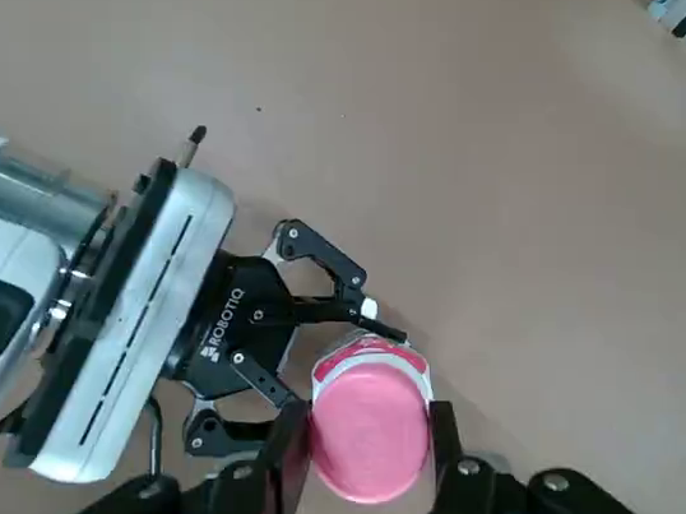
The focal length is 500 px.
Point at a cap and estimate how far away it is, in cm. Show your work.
Pixel: (367, 430)
Endpoints: (370, 364), (370, 503)
Apparent size = 503 - 364 = 139 px
Real size ~ 4.1 cm
Depth = focal length * real size / apparent size = 500 * 4.1 / 139 = 14.7 cm
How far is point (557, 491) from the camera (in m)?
0.097
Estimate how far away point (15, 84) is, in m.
0.402
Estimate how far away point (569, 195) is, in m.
0.381
